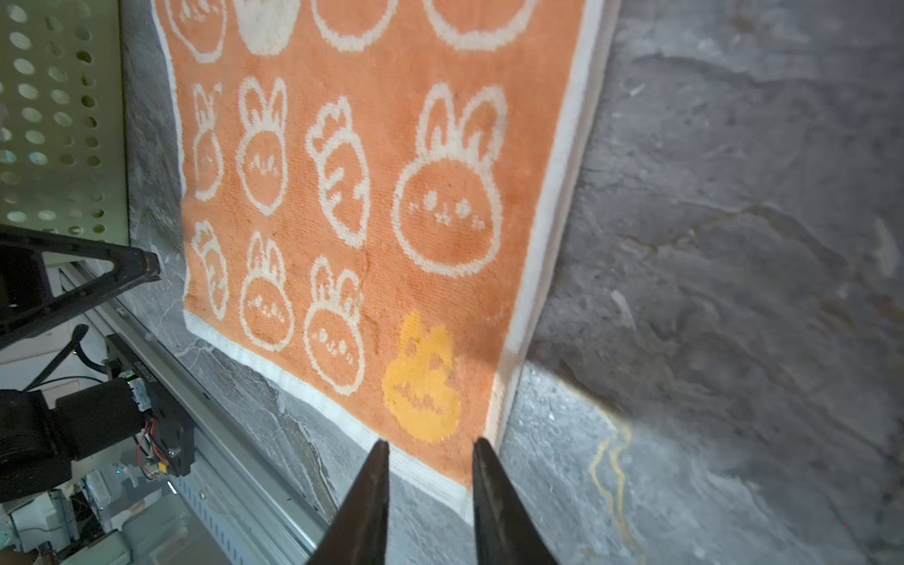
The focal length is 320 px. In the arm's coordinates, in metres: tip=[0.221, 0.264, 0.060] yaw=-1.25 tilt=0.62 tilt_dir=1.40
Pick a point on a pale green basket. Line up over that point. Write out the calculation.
Pale green basket: pixel (61, 67)
Going straight down, the gripper lands at: (483, 389)
Gap right in the picture ≈ -0.318 m
Gap up in the picture ≈ 0.167 m
Picture right, in the arm's axes = (cos(yaw), sin(yaw)) = (cos(-1.25), sin(-1.25)) = (0.315, -0.949)
Picture up, in the arm's axes = (-sin(yaw), cos(yaw)) = (0.949, 0.315)
Move = gap right × picture right + gap up × picture up = -0.318 × (0.315, -0.949) + 0.167 × (0.949, 0.315) = (0.058, 0.354) m
New position = tip + move = (0.221, 0.264) + (0.058, 0.354) = (0.279, 0.618) m
Length of the move = √(0.058² + 0.354²) = 0.359 m
Lined up before the move (within 0.02 m)? 0.359 ≥ 0.02, so no
